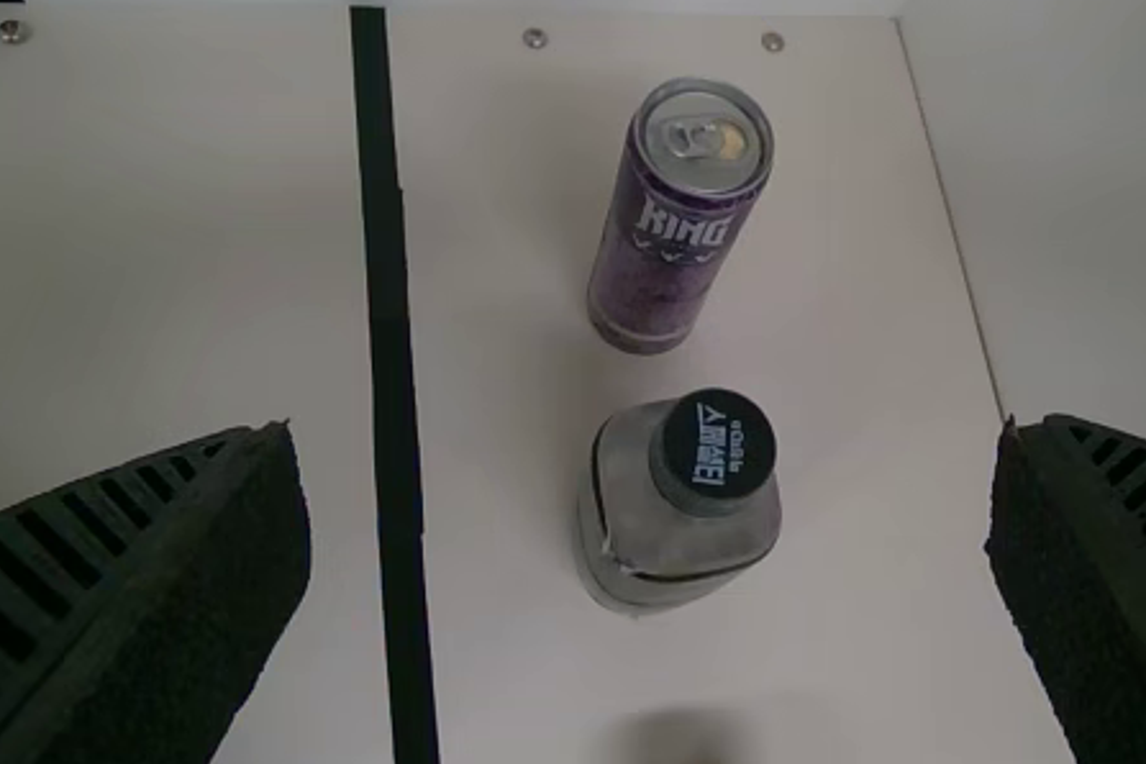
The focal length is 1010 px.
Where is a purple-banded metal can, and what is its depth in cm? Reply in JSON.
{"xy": [696, 167], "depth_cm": 37.8}
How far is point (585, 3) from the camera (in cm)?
57.2
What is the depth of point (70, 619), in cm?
7.6
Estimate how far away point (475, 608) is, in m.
0.447
